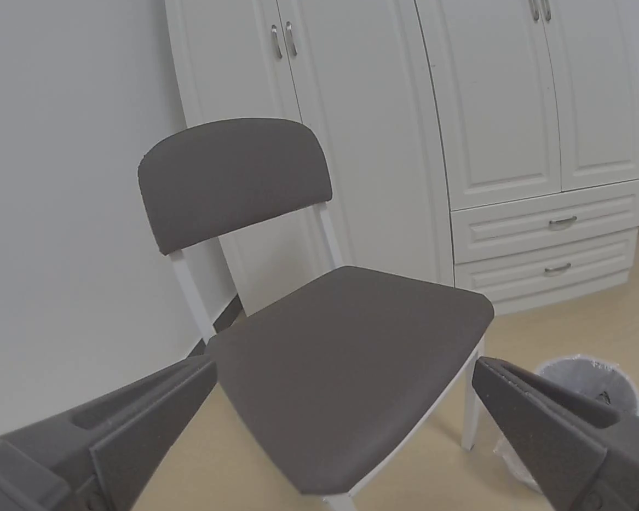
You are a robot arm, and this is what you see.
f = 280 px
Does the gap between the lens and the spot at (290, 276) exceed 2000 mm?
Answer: nope
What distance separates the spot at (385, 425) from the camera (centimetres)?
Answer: Estimated at 27.2 cm.
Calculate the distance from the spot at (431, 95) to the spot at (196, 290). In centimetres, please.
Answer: It's about 77.4 cm.
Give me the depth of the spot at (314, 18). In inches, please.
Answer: The spot at (314, 18) sits about 25.7 in away.
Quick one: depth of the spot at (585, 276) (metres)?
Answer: I'd estimate 0.814 m.
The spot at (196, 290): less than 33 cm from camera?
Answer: nope
